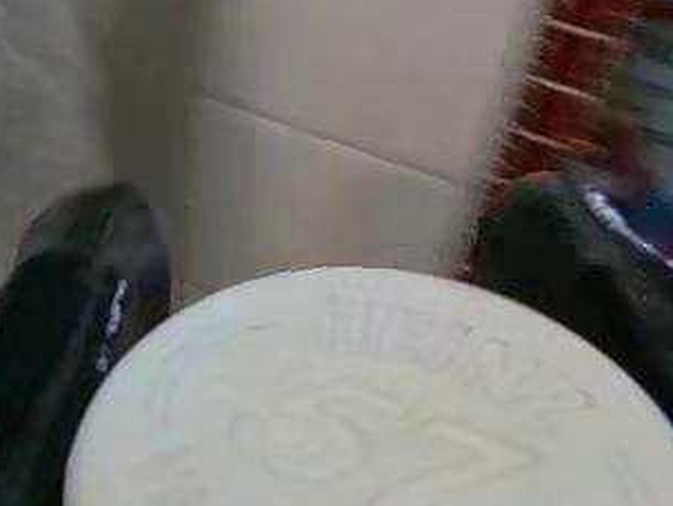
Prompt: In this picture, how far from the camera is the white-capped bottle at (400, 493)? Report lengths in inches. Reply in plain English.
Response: In this image, the depth of the white-capped bottle at (400, 493) is roughly 2.4 inches.

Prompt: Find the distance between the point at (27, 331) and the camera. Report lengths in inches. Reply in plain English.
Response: Along the camera's viewing axis, the point at (27, 331) is 2.6 inches out.

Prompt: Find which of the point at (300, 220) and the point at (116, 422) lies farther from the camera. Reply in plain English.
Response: Checking the point at (300, 220) against the point at (116, 422), the farther from the camera turns out to be the point at (300, 220).

